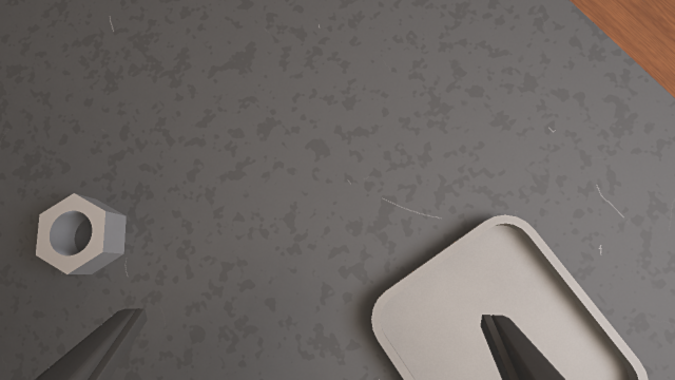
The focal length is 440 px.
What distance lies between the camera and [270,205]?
25.3 cm

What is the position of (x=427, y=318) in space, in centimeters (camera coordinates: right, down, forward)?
(4.7, 6.7, 23.0)

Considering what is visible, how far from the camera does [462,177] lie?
246 mm

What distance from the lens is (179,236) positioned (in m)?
0.254

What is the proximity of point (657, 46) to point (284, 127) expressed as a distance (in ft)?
3.048

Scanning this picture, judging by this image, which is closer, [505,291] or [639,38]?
[505,291]

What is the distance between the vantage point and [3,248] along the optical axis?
0.262 metres

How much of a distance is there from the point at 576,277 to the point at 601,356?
4.0cm

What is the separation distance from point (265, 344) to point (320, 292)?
0.041 metres

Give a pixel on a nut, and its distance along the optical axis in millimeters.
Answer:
(64,230), 251 millimeters

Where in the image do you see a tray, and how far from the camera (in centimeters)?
(497,282), 23.0 centimeters

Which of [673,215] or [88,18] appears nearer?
[673,215]

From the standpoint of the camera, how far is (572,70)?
0.827ft

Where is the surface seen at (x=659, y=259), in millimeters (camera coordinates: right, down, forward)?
(168, 36, 228)

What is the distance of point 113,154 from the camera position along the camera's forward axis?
26.8 centimetres

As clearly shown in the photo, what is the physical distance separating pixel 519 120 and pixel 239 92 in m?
0.166

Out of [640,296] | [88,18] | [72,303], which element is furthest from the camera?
[88,18]

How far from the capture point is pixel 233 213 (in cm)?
25.4

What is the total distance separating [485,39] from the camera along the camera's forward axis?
26.0cm
